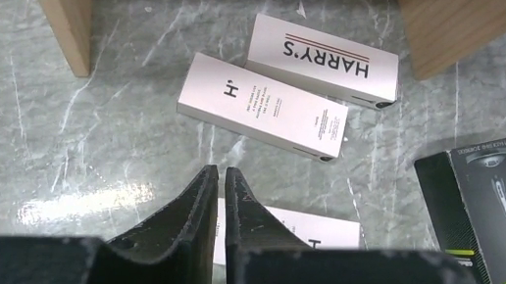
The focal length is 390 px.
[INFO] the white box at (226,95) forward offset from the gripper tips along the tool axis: 7 inches
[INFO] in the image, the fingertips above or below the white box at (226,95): below
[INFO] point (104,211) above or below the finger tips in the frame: below
